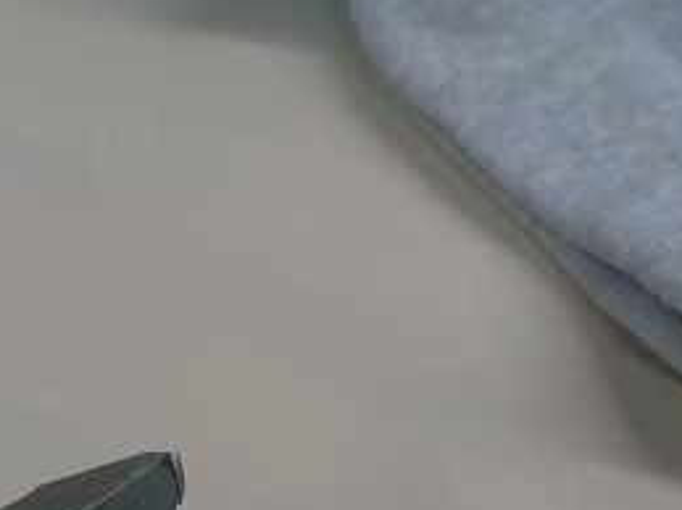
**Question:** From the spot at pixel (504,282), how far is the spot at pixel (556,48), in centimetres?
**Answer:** approx. 6.0 centimetres

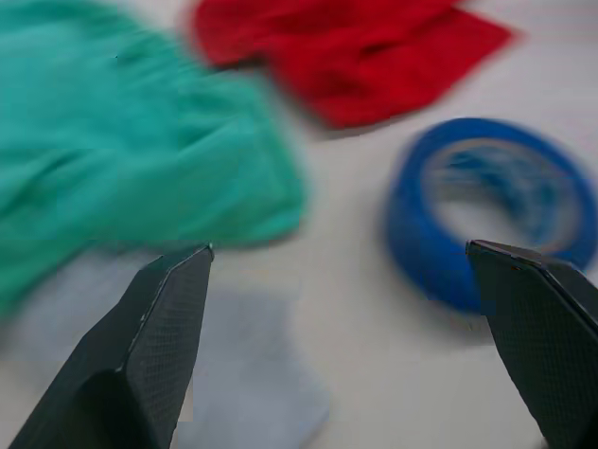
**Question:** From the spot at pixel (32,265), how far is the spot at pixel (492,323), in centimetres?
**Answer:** approx. 20.9 centimetres

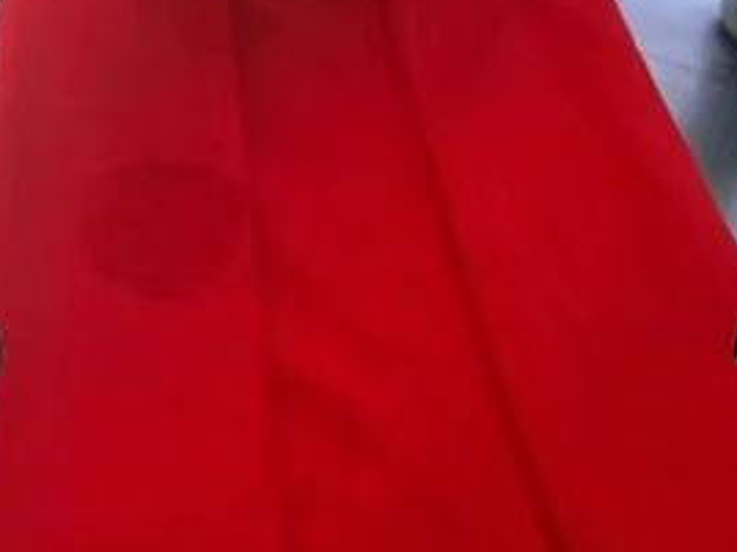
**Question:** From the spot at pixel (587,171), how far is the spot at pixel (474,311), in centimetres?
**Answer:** approx. 5.5 centimetres

